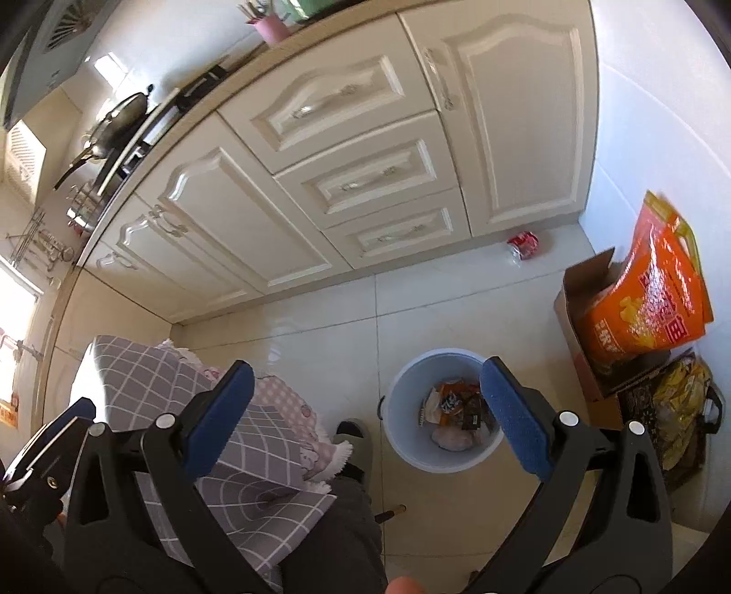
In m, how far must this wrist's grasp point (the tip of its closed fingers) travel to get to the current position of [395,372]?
0.734

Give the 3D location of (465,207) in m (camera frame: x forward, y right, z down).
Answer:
(0.720, 0.266, -0.205)

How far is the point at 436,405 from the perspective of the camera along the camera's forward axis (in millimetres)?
658

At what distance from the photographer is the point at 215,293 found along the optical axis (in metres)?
1.085

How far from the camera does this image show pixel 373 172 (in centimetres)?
62.2

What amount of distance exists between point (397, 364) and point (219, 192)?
704 millimetres

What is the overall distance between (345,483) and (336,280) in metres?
0.722

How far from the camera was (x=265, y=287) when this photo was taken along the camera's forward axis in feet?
3.467

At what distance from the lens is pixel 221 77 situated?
0.598 m

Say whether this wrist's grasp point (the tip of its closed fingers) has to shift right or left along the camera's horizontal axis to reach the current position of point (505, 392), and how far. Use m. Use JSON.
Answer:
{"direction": "right", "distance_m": 0.049}

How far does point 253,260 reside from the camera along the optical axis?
902 mm

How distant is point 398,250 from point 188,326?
4.331 feet

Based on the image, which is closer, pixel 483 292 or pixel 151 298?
pixel 483 292

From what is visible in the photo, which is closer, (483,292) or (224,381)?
(224,381)

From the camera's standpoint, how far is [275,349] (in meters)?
1.056

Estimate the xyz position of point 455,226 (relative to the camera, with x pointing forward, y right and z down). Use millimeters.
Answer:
(787, 257, -163)

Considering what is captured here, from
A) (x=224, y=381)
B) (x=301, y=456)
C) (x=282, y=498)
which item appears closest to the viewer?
(x=224, y=381)

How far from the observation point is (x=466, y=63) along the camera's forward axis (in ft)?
1.265

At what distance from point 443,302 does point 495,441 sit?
51.0cm

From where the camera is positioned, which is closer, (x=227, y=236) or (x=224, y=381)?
(x=224, y=381)

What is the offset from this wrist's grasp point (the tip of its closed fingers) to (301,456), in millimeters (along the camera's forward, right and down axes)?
(205, -93, 208)

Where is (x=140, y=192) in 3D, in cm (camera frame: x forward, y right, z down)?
(58.8, -65.3, -25.9)

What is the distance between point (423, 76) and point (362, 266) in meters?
0.639

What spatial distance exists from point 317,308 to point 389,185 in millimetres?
578

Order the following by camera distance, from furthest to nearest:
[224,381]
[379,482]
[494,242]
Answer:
[494,242] → [379,482] → [224,381]

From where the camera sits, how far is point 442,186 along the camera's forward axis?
660 millimetres

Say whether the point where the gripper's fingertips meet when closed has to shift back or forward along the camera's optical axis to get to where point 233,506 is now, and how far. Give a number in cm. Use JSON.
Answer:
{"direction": "forward", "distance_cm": 9.9}
